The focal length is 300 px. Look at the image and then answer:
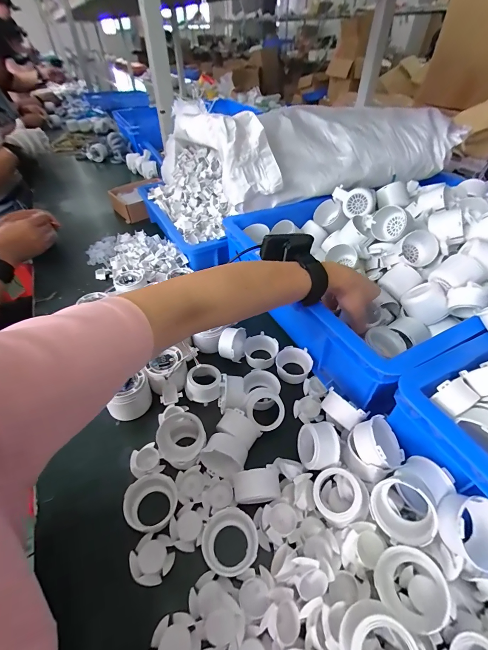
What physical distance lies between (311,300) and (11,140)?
46.90 inches

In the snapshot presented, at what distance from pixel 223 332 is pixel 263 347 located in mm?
73

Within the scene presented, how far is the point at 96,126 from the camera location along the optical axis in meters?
1.465

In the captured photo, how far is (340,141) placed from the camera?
63.9 centimetres

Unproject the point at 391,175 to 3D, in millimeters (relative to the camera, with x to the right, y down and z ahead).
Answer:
(314, -319, 636)

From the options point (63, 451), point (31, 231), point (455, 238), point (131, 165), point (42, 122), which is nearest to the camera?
point (63, 451)

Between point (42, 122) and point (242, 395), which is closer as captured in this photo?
point (242, 395)

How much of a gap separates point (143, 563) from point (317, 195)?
0.650 meters

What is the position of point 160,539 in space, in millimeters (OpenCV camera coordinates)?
(-85, 219, 305)

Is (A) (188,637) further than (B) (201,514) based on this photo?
No

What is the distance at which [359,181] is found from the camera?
0.620 meters

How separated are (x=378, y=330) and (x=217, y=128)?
43.5 centimetres

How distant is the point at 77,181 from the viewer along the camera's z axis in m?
1.184

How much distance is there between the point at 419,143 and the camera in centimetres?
63.6

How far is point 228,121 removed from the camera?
0.515 meters

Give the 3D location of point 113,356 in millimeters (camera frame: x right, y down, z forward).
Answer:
(-99, 24, 226)

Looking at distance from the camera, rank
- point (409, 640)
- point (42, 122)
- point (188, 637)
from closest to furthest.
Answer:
point (409, 640)
point (188, 637)
point (42, 122)

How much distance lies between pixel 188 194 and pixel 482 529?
29.26 inches

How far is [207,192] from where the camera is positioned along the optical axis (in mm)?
700

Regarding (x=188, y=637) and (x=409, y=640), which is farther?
(x=188, y=637)

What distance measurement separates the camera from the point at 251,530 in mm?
301

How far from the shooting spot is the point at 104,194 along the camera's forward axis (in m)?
1.183

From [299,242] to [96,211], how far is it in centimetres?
117.8
